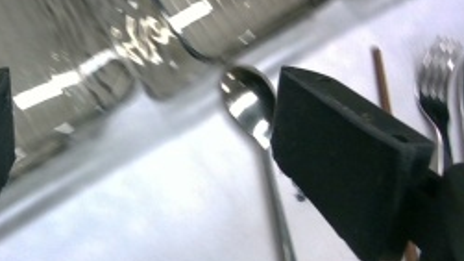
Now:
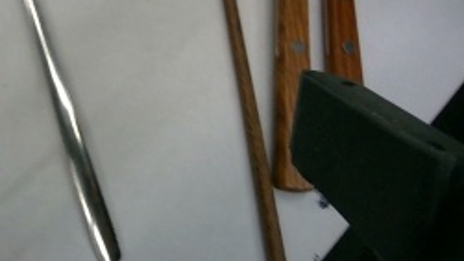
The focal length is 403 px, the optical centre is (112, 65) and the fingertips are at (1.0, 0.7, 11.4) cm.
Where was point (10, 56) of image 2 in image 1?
[250, 213]
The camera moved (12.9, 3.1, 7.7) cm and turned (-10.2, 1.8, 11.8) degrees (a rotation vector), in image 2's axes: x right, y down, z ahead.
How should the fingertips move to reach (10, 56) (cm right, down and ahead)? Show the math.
Same point in image 1: (250, 213)
Lens distortion: small
Without the rotation = (250, 213) rotated by (10.2, -1.8, -11.8) degrees = (249, 107)
Parallax in x = 249 - 10 = 239 px
Pixels from centre = 249 - 112 = 137 px
Depth = (focal length * move right - pixels from centre * move ahead) / parallax = (403 * 12.9 - 137 * 7.7) / 239 = (5198.7 - 1054.9) / 239 = 4143.8 / 239 = 17.3 cm
Right of the camera = (x - centre x) * depth / focal length = (10 - 112) * 17.3 / 403 = -4.4 cm
Down from the camera = (y - centre y) * depth / focal length = (56 - 65) * 17.3 / 403 = -0.4 cm
Offset = (right, down, depth) - fingertips = (-4.4, -0.4, 17.3) - (1.0, 0.7, 11.4) = (-5.4, -1.1, 5.9) cm
Between the fingers? no
